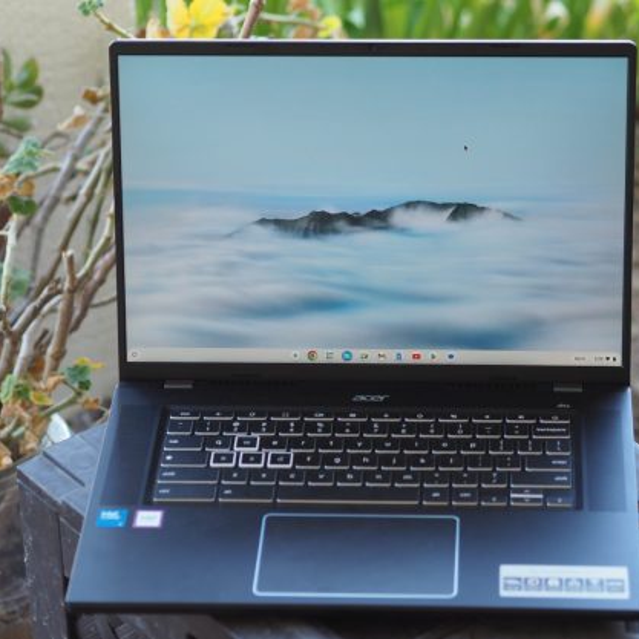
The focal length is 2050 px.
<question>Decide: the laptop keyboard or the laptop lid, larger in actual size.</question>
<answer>the laptop lid</answer>
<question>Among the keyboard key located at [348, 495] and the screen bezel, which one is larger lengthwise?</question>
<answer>the screen bezel</answer>
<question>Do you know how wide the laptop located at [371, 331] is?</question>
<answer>0.35 meters</answer>
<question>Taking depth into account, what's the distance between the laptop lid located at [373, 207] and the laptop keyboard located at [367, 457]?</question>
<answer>0.17 meters</answer>
